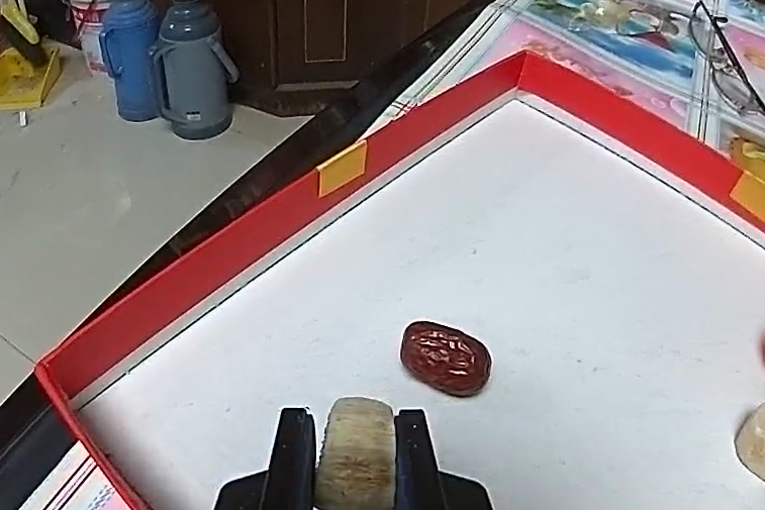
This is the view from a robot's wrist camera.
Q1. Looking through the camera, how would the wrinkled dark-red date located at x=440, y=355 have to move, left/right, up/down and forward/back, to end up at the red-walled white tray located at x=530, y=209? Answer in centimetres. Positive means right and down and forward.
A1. [+4.6, -4.8, +6.8]

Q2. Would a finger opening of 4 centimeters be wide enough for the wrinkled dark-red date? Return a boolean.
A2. true

